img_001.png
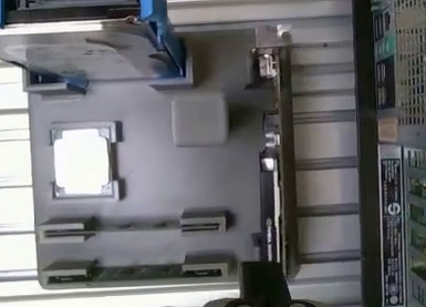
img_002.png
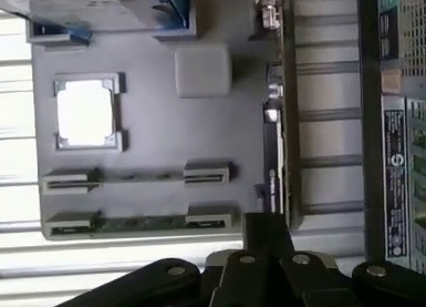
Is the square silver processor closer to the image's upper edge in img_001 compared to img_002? no
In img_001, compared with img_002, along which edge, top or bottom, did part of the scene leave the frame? bottom
